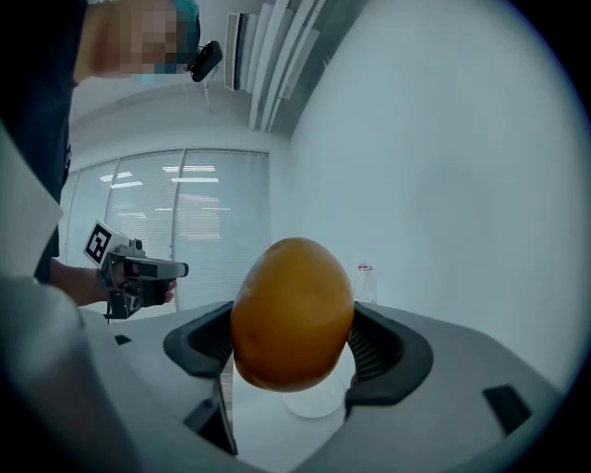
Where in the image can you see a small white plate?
(313, 399)

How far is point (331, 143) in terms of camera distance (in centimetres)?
90.0

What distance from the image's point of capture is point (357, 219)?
2.285 ft

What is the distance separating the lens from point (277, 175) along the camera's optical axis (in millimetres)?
1786

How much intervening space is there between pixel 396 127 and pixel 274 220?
146.7cm

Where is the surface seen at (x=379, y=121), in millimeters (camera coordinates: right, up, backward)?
(404, 543, -500)

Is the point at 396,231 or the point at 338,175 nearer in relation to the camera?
the point at 396,231

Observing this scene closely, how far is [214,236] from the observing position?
147.5cm

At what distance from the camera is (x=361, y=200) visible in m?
0.667

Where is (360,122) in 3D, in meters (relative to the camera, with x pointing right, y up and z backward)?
(0.366, 0.624, -0.612)

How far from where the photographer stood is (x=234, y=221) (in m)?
1.564

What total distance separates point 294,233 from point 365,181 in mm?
1093

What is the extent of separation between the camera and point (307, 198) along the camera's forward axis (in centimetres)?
131.1

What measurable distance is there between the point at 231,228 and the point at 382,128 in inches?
63.51

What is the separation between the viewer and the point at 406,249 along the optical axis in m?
0.440

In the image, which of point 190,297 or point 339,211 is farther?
point 190,297

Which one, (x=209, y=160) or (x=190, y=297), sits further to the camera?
(x=209, y=160)

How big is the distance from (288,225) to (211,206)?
0.962m
